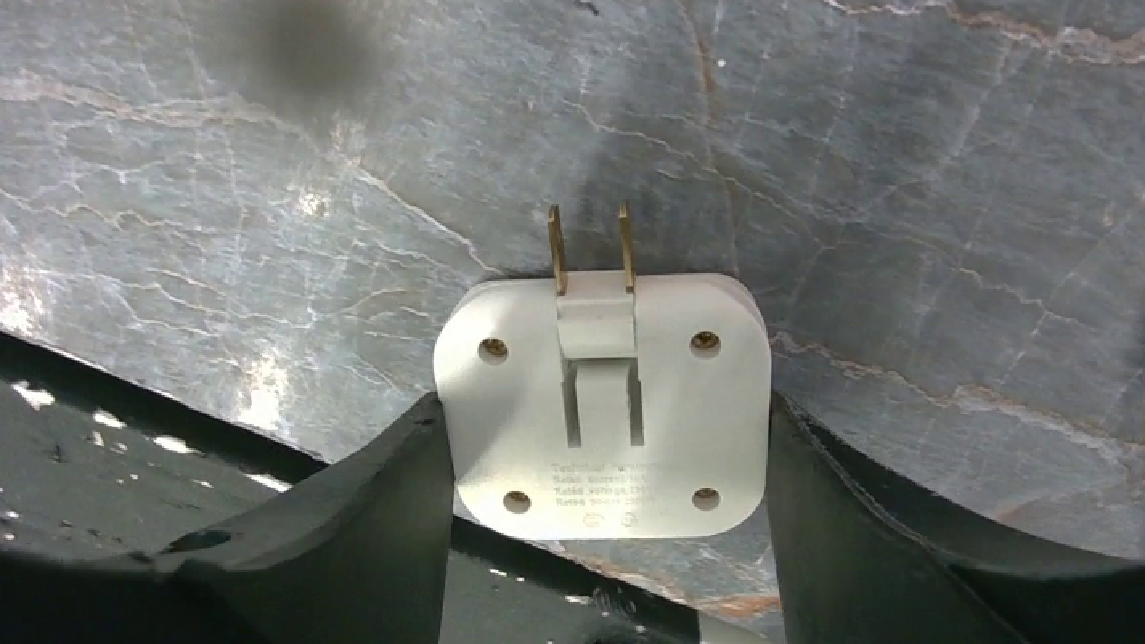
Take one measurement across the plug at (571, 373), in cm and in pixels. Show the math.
Real size ≈ 6.5 cm
Opposite edges: (434, 373), (770, 373)
Size in pixels = 770 - 434 = 336 px
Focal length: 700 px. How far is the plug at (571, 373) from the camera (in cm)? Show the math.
Distance from the camera = focal length * real size / size in pixels = 700 * 6.5 / 336 = 13.5 cm
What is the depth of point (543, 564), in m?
0.176
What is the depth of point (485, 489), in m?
0.145
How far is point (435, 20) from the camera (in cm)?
12.1
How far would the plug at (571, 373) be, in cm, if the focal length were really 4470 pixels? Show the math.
Distance from the camera = focal length * real size / size in pixels = 4470 * 6.5 / 336 = 86.5 cm
